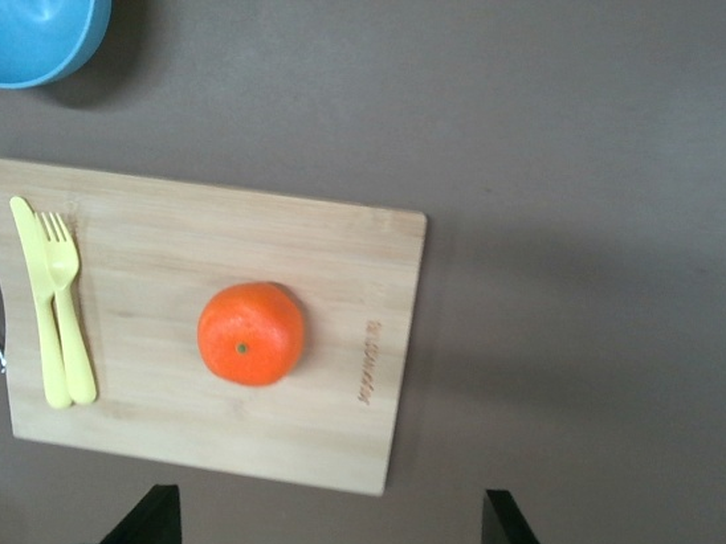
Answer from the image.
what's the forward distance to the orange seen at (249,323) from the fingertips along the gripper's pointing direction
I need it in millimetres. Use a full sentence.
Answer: The orange seen at (249,323) lies ahead of the gripper tips, along the gripper axis, by 182 millimetres.
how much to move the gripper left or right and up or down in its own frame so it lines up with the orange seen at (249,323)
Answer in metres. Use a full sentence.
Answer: To center the orange seen at (249,323) on the tool axis, the gripper moves 0.066 metres to the left and 0.046 metres up.
